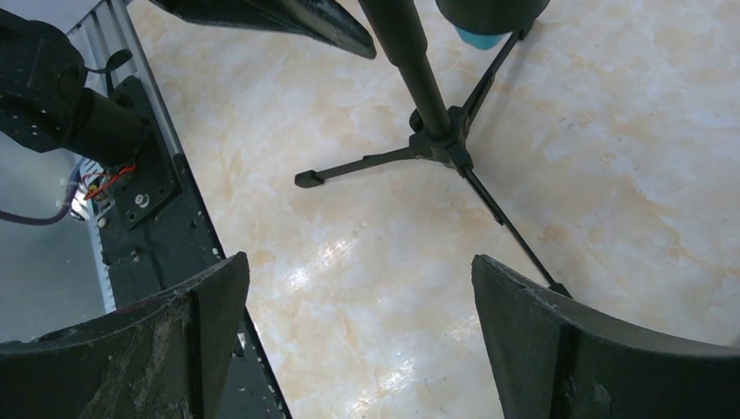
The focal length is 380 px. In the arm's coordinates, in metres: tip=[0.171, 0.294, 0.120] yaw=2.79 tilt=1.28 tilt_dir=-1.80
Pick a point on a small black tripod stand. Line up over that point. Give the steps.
Small black tripod stand: pixel (440, 126)
Going straight down, the gripper lands at: (425, 303)
Gap right in the image ≈ 0.028 m
Gap up in the image ≈ 0.088 m
Image right, in the arm's axes = (cos(yaw), sin(yaw)) = (cos(2.79), sin(2.79)) = (-0.939, 0.344)
Image up, in the arm's axes = (-sin(yaw), cos(yaw)) = (-0.344, -0.939)
Move = gap right * image right + gap up * image up = 0.028 * (-0.939, 0.344) + 0.088 * (-0.344, -0.939) = (-0.057, -0.073) m
Goal = tip + move = (0.171, 0.294) + (-0.057, -0.073) = (0.114, 0.221) m
Length of the move = sqrt((-0.057)^2 + (-0.073)^2) = 0.093 m
Lined up to begin with (within 0.02 m)? 0.093 >= 0.02, so no
